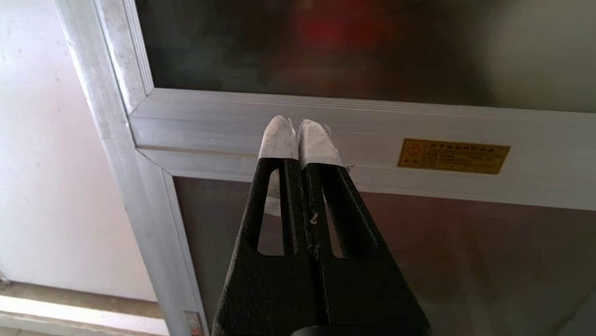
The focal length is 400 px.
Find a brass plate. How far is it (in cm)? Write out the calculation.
Position in the image: (453, 156)
Endpoints: (400, 152), (504, 160)
Apparent size = √((504 - 400)² + (160 - 152)²) = 104 px
True size ≈ 8.5 cm
Depth = focal length · true size / apparent size = 400 · 8.5 / 104 = 32.7 cm
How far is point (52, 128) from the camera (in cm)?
71.3
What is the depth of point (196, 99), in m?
0.356
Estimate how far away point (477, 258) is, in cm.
42.0
